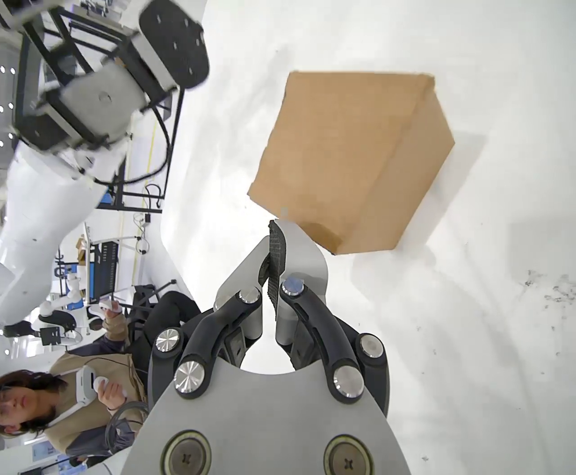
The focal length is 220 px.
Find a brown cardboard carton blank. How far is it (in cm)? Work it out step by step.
Pixel: (357, 149)
Opposite edges: (323, 246), (383, 74)
Size in pixels = sqrt((383 - 323)^2 + (246 - 74)^2) = 182 px
Actual size ≈ 8.4 cm
Distance from the camera = focal length * actual size / size in pixels = 220 * 8.4 / 182 = 10.2 cm
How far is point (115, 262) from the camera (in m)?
2.501
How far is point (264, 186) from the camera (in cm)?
14.2
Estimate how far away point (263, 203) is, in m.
0.143
